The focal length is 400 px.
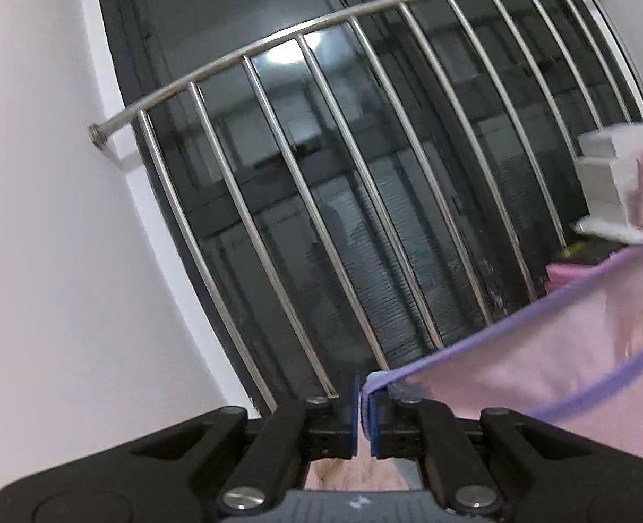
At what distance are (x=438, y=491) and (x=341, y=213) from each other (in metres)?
0.882

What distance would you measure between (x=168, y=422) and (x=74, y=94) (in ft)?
2.552

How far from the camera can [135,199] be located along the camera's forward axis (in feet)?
3.044

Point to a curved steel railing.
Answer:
(308, 199)

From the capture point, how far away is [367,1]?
3.030 ft

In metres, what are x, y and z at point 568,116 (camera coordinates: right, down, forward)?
(0.631, -0.393, 0.841)

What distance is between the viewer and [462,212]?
93.4cm

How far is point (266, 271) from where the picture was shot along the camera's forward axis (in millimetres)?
844

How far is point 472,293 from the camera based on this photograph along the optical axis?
91.4cm

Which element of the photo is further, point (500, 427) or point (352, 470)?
point (352, 470)

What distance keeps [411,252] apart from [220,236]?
1.503 feet

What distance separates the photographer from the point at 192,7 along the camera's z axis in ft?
3.123

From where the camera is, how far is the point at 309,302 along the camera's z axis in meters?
0.913

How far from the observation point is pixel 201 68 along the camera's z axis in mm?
791

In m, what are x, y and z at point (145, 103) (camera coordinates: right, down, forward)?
(-0.409, -0.363, 0.799)

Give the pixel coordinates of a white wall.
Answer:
(17,242)

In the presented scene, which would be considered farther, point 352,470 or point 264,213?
point 264,213

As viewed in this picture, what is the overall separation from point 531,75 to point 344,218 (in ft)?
2.057

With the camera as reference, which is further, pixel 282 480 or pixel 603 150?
pixel 603 150
